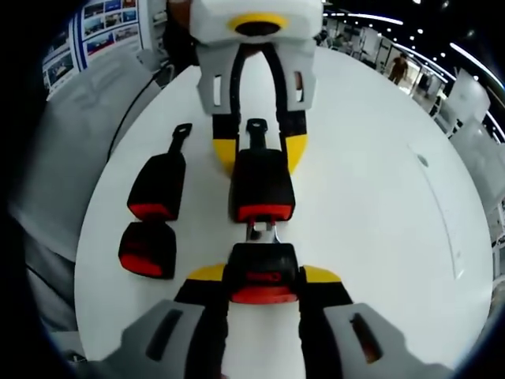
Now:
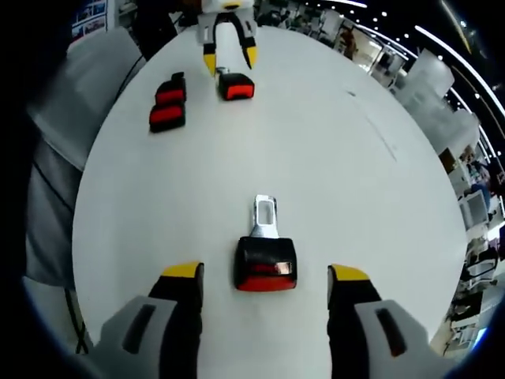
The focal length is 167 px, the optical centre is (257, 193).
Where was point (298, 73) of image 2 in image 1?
[363, 126]
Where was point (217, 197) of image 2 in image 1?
out of view
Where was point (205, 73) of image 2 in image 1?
hidden
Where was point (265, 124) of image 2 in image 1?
hidden
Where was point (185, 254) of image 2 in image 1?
out of view
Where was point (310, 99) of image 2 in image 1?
[383, 193]
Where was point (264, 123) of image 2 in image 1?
hidden
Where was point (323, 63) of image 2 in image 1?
[384, 101]
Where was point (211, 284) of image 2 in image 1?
out of view
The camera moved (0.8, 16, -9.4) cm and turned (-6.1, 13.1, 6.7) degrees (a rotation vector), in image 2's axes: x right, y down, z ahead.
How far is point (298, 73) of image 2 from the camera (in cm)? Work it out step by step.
Same point in image 1: (363, 126)
Lens distortion: too large to triangulate
Depth: about 36.6 cm
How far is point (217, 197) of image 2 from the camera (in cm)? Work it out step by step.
Same point in image 1: out of view, so can't triangulate
Depth: about 16.7 cm
